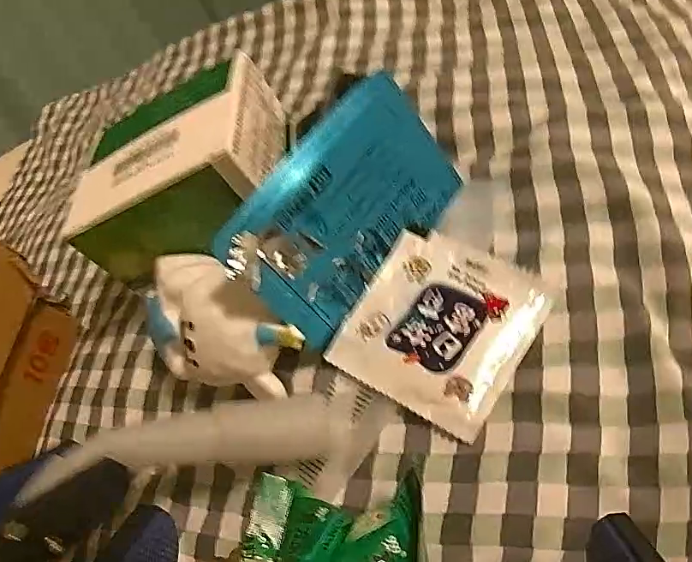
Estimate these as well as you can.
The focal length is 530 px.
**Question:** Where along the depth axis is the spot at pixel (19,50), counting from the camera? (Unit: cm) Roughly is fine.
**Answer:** 90

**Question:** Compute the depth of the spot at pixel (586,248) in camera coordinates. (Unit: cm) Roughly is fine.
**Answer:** 18

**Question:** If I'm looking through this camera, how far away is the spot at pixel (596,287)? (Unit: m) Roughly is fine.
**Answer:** 0.17

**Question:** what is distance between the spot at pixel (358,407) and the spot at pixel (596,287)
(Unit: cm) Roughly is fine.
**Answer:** 9

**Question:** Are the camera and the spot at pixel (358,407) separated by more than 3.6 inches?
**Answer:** yes

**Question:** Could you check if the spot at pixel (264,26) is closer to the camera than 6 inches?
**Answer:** no

